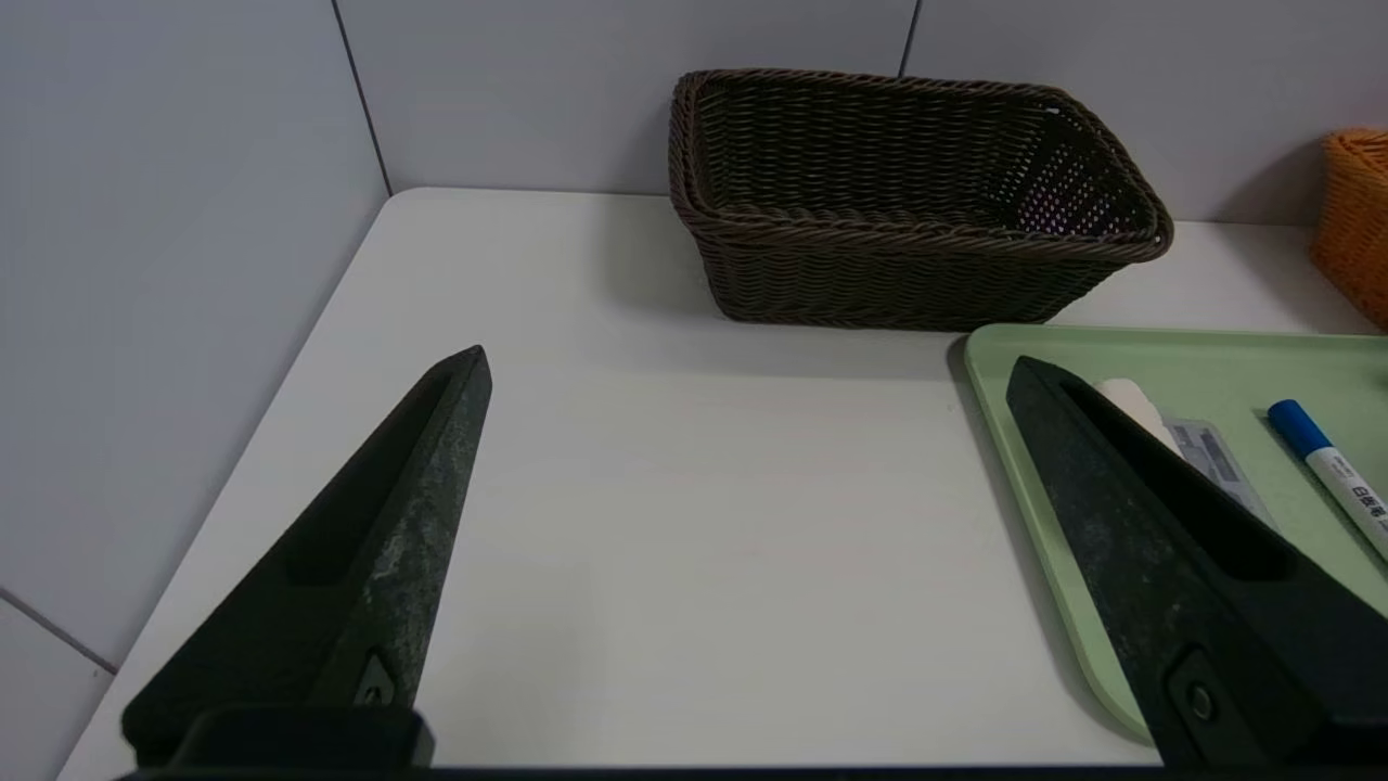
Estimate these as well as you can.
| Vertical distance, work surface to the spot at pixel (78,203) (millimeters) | 153 |
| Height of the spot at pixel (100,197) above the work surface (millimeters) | 148 |
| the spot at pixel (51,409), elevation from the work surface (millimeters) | 104 |
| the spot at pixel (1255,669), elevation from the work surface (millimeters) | 244 |
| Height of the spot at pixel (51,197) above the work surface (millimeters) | 161 |
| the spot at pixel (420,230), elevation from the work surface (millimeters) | 0 |
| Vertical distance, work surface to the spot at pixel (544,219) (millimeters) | 0 |
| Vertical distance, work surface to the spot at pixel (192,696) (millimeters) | 245 |
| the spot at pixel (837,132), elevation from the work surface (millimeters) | 71 |
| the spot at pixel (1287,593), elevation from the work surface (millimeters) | 246 |
